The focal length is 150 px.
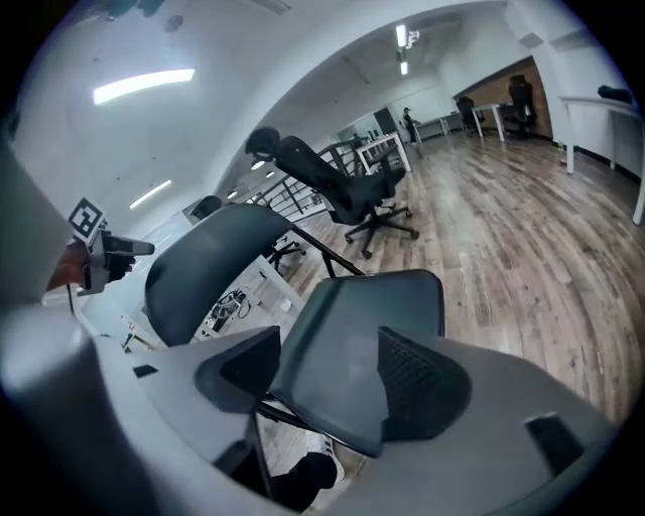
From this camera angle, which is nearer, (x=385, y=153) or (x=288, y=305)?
(x=385, y=153)

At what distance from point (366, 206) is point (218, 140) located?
422.9cm

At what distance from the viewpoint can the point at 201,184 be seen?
4.220 meters

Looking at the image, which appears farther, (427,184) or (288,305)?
(427,184)

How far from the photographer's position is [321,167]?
73.6 centimetres

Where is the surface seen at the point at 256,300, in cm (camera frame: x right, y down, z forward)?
(-70.2, 48.5, 145.7)

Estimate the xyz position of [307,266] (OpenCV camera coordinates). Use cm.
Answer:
(-17.1, 13.1, 156.5)

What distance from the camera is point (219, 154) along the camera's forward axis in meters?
3.078

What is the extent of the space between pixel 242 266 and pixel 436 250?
40.87 inches

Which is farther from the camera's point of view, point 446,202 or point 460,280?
point 446,202

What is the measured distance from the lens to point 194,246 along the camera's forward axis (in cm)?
30.9

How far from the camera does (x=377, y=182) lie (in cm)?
88.7

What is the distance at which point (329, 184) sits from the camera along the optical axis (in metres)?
0.894

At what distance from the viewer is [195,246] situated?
31.0 cm

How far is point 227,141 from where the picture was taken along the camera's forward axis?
2736mm

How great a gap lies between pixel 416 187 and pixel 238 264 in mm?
2113

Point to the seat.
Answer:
(352,342)

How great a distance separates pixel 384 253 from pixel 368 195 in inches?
17.76
